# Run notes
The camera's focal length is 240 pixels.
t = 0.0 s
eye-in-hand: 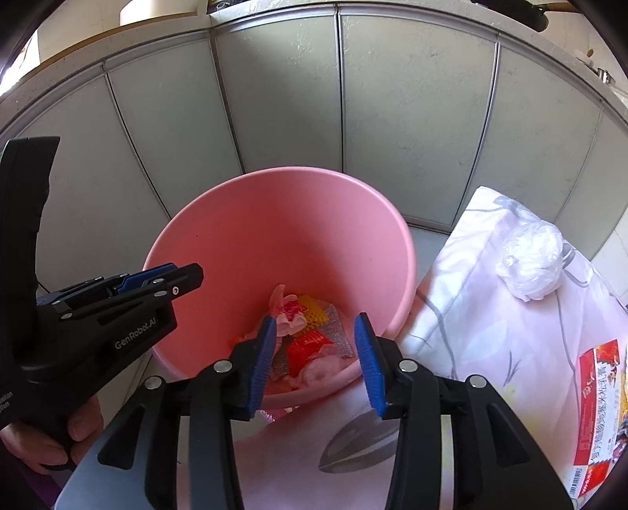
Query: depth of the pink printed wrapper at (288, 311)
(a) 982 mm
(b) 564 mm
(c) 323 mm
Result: c
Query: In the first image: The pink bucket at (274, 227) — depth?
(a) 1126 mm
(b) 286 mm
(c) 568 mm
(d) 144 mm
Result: b
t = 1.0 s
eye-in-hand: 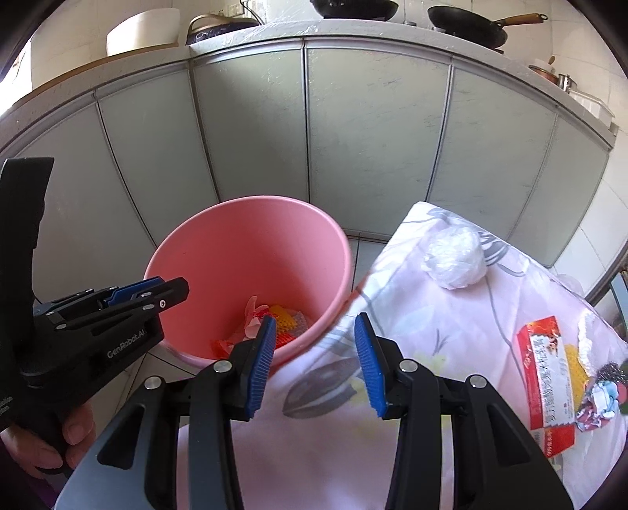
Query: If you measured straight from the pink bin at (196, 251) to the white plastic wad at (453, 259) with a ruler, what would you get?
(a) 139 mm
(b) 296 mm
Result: b
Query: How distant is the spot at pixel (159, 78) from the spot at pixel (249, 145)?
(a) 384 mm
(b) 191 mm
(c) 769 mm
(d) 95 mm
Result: a
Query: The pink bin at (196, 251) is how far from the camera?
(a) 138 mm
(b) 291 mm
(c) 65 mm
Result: b
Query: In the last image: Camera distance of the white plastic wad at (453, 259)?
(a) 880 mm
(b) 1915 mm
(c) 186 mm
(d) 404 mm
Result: c
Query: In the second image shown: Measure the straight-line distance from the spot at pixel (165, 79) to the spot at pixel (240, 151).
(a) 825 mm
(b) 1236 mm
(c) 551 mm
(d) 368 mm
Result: d
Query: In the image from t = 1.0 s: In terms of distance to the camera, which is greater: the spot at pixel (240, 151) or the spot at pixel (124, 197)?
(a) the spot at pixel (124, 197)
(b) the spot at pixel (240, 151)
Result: b
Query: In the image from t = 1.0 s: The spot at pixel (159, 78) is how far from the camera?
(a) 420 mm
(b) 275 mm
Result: a
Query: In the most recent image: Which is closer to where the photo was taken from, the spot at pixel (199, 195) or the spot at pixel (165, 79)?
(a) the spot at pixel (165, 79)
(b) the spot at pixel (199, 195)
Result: a
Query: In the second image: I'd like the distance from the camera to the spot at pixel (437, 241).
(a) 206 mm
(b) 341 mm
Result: a
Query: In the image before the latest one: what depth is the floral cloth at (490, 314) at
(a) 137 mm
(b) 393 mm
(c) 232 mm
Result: a
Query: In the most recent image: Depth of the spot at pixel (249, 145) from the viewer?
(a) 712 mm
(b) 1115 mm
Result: a
